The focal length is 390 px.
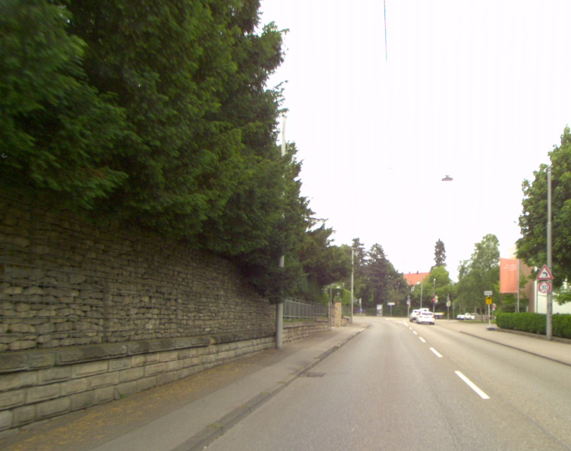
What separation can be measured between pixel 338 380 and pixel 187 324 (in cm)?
352

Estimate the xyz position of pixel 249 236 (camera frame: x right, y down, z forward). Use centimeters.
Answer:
(-64, 25, 866)

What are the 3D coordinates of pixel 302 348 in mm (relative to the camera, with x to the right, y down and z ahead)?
(680, 4697, 14936)

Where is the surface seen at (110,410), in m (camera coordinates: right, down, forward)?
(-2.54, 2.78, 6.30)

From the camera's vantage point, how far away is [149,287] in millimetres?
8200

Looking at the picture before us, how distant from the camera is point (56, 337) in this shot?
228 inches

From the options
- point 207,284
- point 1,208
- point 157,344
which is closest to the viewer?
point 1,208

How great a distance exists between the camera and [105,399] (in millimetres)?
6254

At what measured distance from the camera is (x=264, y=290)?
12344 mm

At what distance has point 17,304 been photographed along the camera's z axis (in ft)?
17.7

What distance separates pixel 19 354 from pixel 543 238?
21.0 metres

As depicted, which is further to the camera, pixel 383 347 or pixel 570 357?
pixel 383 347

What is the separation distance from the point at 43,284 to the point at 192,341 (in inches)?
150

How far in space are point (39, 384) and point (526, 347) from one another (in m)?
16.3

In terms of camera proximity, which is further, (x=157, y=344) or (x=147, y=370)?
(x=157, y=344)

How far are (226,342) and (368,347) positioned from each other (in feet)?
26.4

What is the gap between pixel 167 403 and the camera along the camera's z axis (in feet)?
22.3

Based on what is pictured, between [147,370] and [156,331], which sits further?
[156,331]

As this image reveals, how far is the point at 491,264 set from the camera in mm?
45071

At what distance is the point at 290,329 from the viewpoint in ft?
53.5

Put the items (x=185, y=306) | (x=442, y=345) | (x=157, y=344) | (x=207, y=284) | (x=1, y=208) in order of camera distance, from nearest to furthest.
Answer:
(x=1, y=208)
(x=157, y=344)
(x=185, y=306)
(x=207, y=284)
(x=442, y=345)

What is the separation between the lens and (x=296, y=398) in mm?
7239

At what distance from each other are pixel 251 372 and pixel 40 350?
511 centimetres
